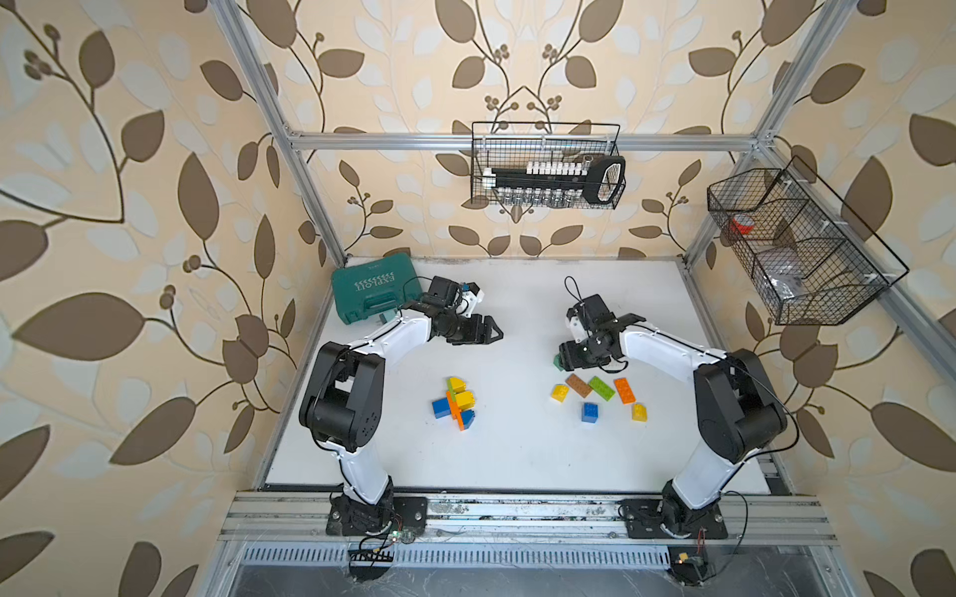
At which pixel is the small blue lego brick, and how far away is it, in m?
(441, 408), 0.887 m
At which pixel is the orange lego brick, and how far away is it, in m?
(456, 412), 0.874 m
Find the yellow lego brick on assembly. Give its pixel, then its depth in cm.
(465, 400), 89.6 cm
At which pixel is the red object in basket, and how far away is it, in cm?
(740, 223), 88.8 cm
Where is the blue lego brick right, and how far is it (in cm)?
(589, 411), 86.8 cm
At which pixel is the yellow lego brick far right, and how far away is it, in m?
(639, 412), 0.872 m
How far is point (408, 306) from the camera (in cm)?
70.0
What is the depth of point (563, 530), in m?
0.743
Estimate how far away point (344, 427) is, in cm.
48.5
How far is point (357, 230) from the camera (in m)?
1.184
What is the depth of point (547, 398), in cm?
92.7
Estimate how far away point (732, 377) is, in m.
0.531
